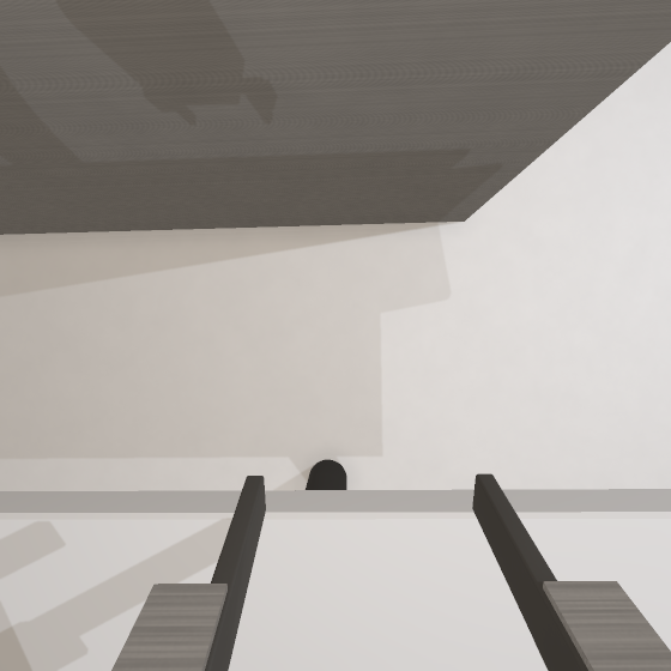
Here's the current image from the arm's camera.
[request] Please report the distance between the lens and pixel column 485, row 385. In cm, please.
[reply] 94.9
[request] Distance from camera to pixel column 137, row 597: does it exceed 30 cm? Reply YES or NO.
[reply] NO
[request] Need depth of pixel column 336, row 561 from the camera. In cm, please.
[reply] 17.5
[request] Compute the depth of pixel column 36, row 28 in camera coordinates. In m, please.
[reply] 0.304
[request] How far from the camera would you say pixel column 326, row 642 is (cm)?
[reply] 17.6
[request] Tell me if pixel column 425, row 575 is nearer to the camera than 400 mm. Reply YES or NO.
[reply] YES
